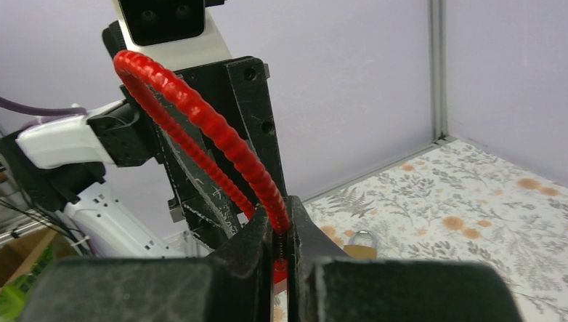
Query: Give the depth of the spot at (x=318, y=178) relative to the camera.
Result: 35.8 inches.
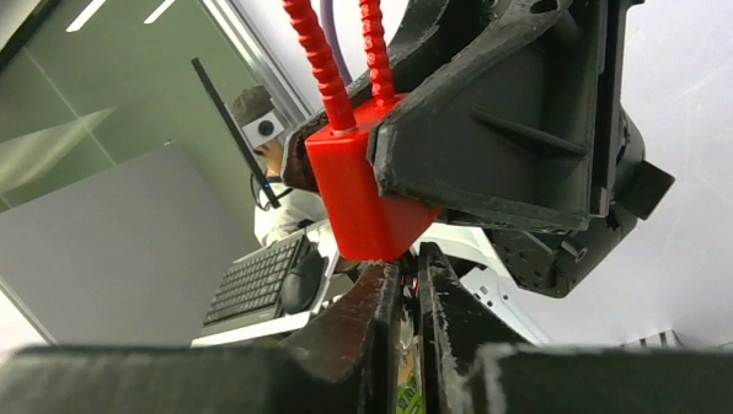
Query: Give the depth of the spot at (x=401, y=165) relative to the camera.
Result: 4.4 inches.
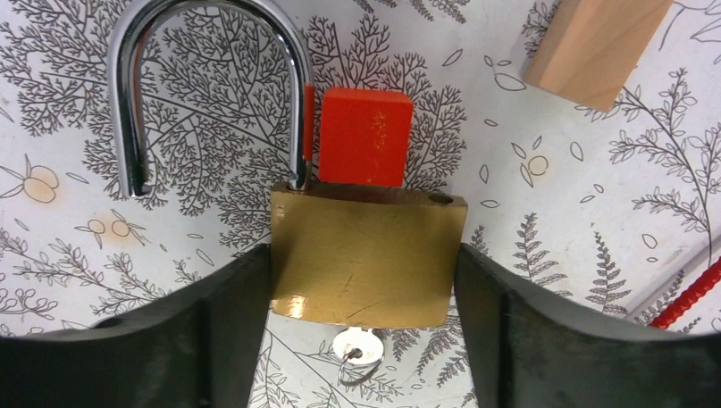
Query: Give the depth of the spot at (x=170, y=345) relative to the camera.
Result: 2.8 inches.
